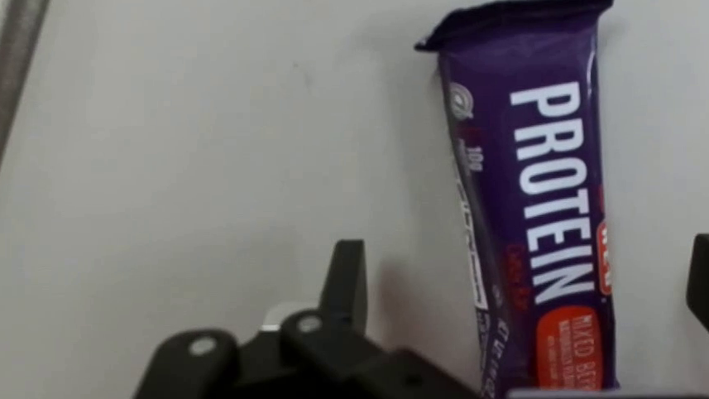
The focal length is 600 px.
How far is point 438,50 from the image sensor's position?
14.4 centimetres

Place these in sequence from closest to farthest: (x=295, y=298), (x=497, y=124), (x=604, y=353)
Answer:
1. (x=497, y=124)
2. (x=604, y=353)
3. (x=295, y=298)

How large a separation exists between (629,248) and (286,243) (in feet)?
0.33

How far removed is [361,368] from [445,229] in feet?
0.28

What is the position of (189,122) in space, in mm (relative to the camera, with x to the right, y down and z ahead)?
(-45, -21, 172)

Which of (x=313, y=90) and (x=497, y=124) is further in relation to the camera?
(x=313, y=90)

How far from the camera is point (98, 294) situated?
0.630ft

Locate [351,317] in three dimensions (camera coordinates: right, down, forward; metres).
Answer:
(0.000, 0.023, 0.119)

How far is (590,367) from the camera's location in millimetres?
163

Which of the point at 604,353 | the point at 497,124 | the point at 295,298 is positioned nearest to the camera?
the point at 497,124

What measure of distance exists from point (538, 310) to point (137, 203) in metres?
0.12

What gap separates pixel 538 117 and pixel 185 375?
96 millimetres

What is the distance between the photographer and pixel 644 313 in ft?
0.59

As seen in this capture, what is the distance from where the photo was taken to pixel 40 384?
0.20m

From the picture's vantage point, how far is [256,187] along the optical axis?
0.18 meters

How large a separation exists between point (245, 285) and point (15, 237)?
6.8 centimetres

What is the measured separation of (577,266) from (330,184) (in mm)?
72

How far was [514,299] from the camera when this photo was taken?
0.516ft

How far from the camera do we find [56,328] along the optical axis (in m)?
0.20

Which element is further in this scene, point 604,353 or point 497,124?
point 604,353

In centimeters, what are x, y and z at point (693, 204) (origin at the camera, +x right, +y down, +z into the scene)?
(9.9, 0.2, 16.7)

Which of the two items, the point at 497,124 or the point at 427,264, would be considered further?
the point at 427,264

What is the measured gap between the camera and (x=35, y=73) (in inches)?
6.73
